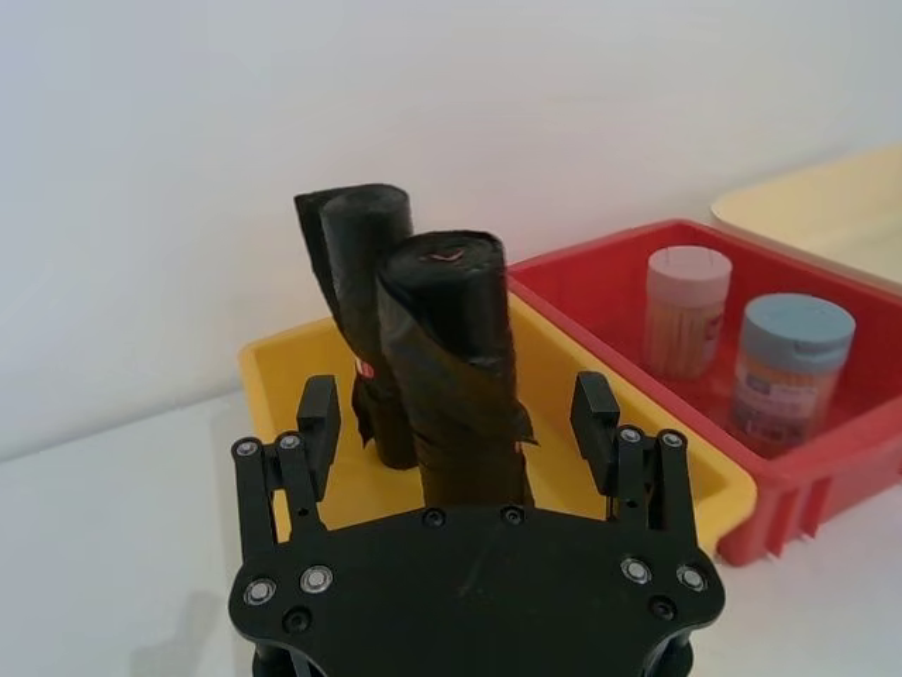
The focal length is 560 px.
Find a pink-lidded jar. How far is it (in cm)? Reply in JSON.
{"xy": [687, 282], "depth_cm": 34.1}
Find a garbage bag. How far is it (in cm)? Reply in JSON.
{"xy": [443, 282], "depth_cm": 18.0}
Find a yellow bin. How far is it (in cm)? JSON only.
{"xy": [364, 490], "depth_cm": 31.6}
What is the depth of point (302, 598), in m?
0.102
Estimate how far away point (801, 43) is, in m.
0.532
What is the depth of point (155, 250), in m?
0.353
